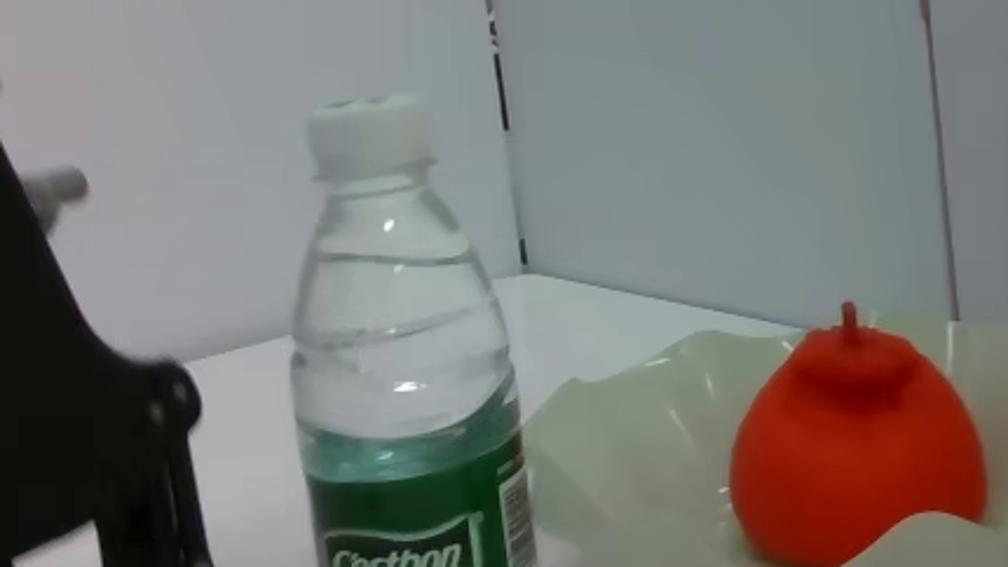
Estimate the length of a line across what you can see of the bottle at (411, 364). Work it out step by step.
Actual size ~ 5.9 cm
Edge pixels: (291, 383), (509, 349)
Apparent size = sqrt((509 - 291)**2 + (383 - 349)**2) = 221 px
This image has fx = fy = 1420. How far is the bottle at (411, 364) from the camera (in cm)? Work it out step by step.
Distance = focal length * actual size / apparent size = 1420 * 5.9 / 221 = 37.9 cm
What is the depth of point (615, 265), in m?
0.910
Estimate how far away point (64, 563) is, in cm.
56.1
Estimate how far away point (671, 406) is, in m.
0.533
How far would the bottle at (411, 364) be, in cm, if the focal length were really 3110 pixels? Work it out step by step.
Distance = focal length * actual size / apparent size = 3110 * 5.9 / 221 = 83.0 cm
